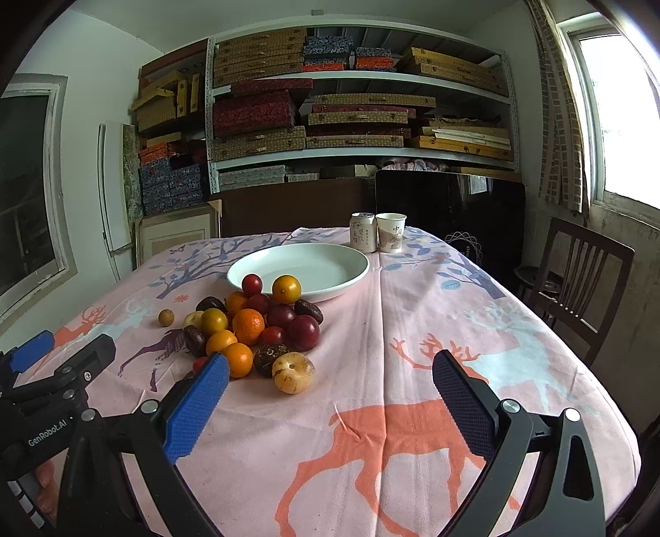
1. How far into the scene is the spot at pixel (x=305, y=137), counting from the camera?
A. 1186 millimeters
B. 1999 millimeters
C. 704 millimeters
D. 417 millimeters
A.
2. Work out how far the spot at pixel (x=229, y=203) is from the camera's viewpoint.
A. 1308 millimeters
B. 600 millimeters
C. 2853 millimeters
A.
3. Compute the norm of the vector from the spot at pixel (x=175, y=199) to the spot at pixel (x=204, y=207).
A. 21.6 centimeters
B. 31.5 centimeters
B.
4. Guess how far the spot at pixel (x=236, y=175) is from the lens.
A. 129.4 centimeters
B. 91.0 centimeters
A.
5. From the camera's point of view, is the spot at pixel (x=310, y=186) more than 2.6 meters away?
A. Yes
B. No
B.
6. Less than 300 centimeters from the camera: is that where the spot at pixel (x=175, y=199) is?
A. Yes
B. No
A.
